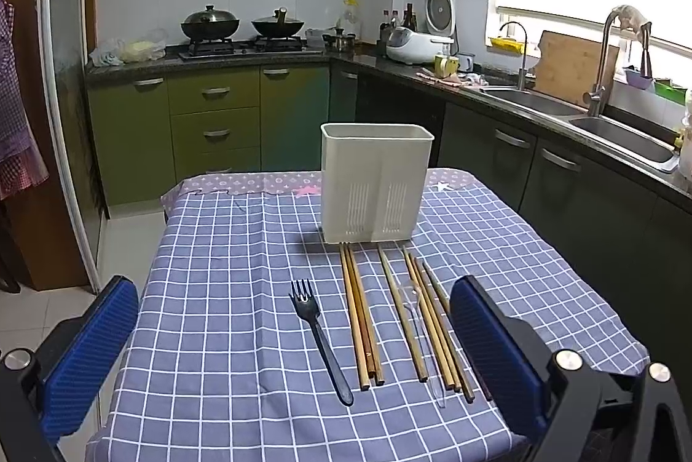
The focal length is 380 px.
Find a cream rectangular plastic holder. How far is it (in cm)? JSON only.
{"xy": [373, 165], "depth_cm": 47.3}
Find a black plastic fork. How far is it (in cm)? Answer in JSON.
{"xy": [308, 309], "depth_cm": 40.5}
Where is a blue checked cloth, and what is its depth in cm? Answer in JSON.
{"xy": [229, 423], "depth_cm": 26.9}
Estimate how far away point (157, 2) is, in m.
1.998
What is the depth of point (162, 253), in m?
0.493
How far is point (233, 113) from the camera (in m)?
1.904
